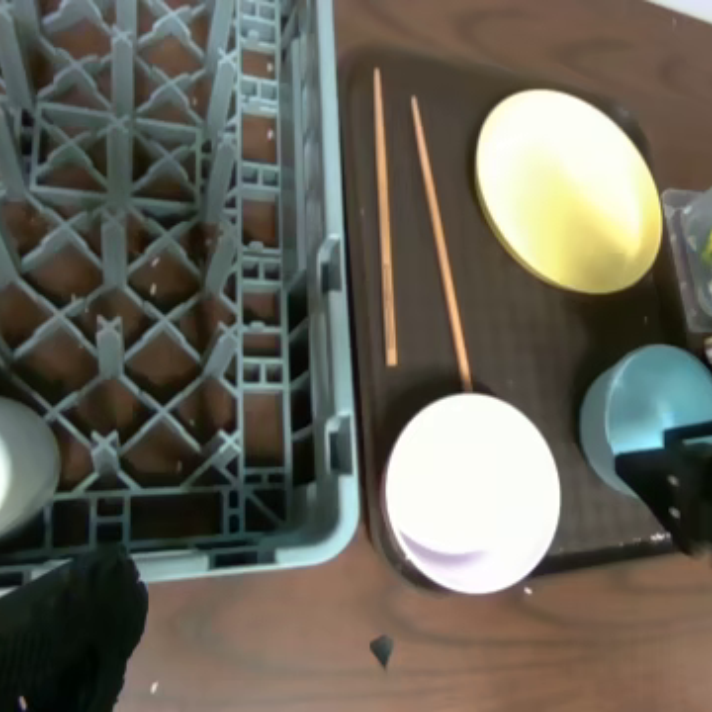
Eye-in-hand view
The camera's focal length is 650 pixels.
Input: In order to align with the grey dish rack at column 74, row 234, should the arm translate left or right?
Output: left
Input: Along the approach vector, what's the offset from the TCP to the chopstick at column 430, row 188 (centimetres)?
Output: 42.6cm
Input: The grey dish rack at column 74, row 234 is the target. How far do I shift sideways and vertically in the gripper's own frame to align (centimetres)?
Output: 20.9cm to the left; 2.6cm down
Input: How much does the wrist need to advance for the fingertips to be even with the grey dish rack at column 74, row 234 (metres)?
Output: 0.289m
